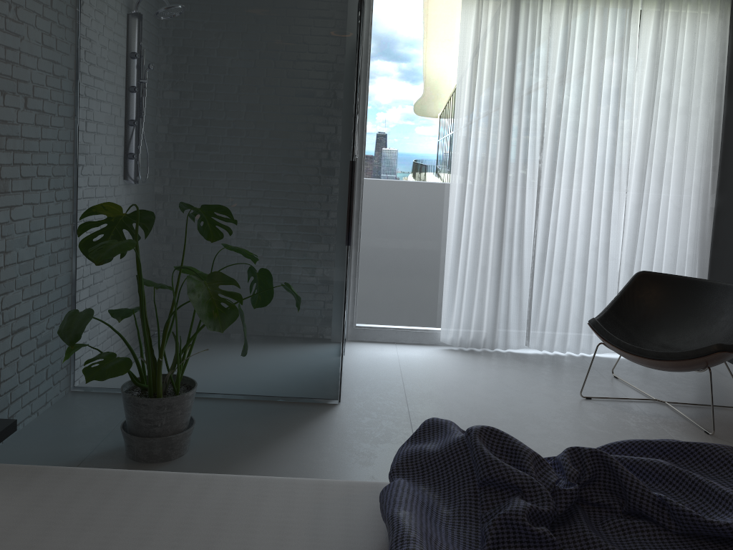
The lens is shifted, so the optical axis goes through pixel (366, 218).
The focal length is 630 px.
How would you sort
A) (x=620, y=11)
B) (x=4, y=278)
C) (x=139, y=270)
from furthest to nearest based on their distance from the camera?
(x=620, y=11) > (x=4, y=278) > (x=139, y=270)

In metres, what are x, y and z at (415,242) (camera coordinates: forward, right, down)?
(4.51, 0.35, 0.17)

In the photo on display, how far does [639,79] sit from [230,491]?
12.7ft

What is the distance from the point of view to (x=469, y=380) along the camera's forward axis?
12.4ft

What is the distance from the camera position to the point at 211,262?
325cm

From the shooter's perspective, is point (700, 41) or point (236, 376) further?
point (700, 41)

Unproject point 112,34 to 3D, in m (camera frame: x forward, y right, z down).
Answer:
(3.15, -1.26, -0.91)

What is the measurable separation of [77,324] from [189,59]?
1480 millimetres

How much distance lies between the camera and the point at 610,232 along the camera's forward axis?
14.3 feet

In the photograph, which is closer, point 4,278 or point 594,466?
point 594,466

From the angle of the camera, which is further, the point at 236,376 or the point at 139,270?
the point at 236,376

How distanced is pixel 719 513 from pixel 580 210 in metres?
3.33

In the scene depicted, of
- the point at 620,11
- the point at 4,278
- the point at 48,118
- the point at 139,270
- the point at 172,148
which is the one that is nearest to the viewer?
the point at 139,270

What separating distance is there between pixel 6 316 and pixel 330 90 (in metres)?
1.77

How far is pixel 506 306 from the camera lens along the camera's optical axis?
4.41 m

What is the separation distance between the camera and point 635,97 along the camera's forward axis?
4.32 metres

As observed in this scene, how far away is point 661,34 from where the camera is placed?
4.23m

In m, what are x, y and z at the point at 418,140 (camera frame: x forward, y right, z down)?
(4.45, 0.37, -0.55)

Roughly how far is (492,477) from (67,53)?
2787 mm

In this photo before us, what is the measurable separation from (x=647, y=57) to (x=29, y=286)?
4000 mm

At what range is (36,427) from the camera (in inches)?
112

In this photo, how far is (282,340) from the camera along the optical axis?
3.28m

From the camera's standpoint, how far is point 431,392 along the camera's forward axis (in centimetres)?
356
